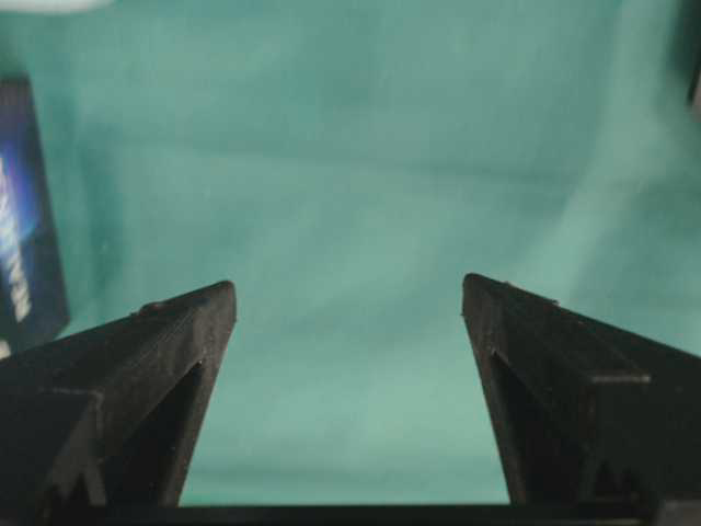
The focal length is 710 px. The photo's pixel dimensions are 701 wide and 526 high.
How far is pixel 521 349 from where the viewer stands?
117mm

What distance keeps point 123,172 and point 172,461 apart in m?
0.286

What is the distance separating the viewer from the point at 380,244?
1.259ft

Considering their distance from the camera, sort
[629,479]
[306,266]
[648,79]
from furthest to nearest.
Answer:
[306,266] > [648,79] > [629,479]

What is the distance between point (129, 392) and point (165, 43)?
285mm

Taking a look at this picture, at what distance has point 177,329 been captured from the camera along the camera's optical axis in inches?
4.90

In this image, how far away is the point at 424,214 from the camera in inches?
14.73

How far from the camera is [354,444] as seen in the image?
439 mm

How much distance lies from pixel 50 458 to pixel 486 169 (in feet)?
1.012

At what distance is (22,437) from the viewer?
0.080m

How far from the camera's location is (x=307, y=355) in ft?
1.368

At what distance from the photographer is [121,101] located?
1.200 ft

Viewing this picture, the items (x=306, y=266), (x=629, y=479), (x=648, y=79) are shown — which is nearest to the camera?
(x=629, y=479)

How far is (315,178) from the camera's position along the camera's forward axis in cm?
37.2

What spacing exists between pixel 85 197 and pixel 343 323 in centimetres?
15.8

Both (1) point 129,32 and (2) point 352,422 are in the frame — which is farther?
(2) point 352,422

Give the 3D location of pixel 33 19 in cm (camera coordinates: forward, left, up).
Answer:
(35.3, 15.5, 12.5)

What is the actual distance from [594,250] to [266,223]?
17.4 centimetres

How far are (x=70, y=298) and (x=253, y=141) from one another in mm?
149

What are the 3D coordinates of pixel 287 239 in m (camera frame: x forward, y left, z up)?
(0.388, 0.032, 0.018)

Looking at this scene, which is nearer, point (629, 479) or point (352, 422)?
point (629, 479)

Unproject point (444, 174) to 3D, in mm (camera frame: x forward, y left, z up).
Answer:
(364, -50, 50)

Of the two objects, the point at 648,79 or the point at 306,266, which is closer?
the point at 648,79
